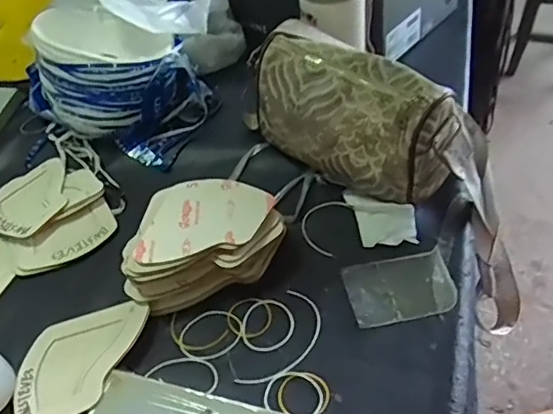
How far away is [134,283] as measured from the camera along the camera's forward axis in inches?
21.93

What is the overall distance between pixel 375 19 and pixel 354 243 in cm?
33.5

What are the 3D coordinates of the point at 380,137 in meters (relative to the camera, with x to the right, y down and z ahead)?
(0.110, -0.073, 0.591)

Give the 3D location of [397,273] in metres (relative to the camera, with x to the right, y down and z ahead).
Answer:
(0.127, 0.070, 0.589)

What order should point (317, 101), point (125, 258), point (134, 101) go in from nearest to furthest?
1. point (125, 258)
2. point (317, 101)
3. point (134, 101)

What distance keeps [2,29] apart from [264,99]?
0.58 m

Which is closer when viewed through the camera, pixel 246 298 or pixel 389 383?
pixel 389 383

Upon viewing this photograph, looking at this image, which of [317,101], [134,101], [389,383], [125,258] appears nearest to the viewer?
[389,383]

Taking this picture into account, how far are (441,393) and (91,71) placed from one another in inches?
20.80

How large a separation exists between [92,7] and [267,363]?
22.30 inches

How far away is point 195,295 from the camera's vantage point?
0.57m

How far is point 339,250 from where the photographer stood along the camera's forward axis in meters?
0.60

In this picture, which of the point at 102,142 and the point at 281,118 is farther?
the point at 102,142

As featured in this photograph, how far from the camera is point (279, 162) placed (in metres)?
0.71

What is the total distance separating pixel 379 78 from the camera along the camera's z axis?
0.60 meters

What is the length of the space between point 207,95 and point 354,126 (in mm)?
258

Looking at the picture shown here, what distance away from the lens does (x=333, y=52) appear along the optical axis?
2.084 ft

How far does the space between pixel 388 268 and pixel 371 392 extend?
0.475ft

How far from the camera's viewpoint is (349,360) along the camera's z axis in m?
0.52

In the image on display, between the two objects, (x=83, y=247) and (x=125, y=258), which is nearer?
(x=125, y=258)

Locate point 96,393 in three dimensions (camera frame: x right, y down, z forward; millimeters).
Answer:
(-158, 165, 493)

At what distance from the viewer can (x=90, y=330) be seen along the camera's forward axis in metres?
0.55

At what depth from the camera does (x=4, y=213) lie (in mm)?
665
